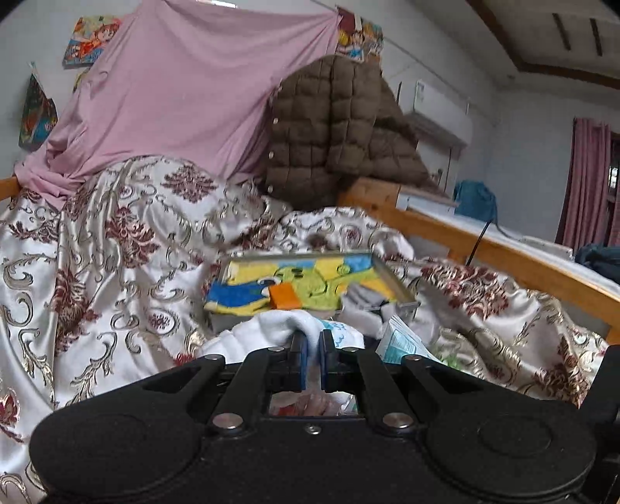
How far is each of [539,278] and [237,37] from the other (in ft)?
4.69

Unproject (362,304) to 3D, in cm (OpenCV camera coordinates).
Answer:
(8.3, 6.1, 48.7)

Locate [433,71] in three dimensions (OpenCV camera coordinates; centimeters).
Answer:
(91.4, -150.5, 170.3)

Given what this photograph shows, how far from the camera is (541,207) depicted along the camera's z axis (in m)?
2.15

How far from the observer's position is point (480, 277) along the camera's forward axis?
0.53m

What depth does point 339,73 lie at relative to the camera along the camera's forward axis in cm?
89.0

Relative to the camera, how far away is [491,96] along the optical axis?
2220 millimetres

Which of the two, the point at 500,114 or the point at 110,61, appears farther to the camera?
the point at 500,114

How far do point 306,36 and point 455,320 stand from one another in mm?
1461

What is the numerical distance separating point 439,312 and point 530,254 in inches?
10.12

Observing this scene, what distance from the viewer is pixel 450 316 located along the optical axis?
19.63 inches

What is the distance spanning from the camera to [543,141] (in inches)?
79.40

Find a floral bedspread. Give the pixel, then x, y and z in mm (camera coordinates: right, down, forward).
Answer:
(116, 252), at (-386, -31, 474)

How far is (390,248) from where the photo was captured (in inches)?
30.34

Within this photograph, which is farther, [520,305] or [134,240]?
[134,240]

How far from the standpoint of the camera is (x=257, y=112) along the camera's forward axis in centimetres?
116.7

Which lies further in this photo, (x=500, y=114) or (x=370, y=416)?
(x=500, y=114)

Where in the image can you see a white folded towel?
[287,330]

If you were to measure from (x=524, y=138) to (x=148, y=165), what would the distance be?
3.23 m
